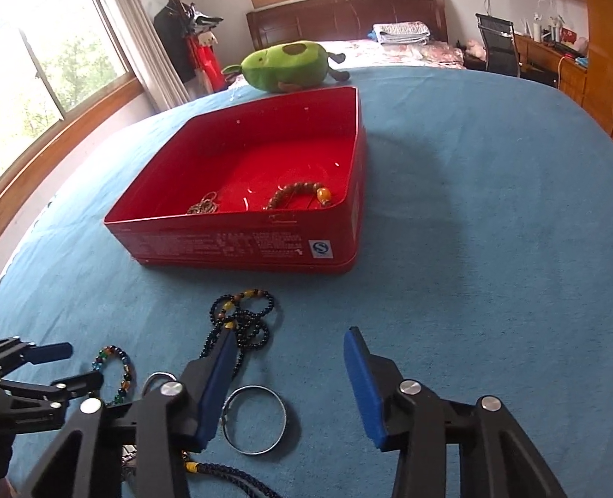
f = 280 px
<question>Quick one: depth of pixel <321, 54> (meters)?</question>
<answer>0.482 m</answer>
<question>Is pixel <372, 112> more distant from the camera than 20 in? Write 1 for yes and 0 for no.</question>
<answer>0</answer>
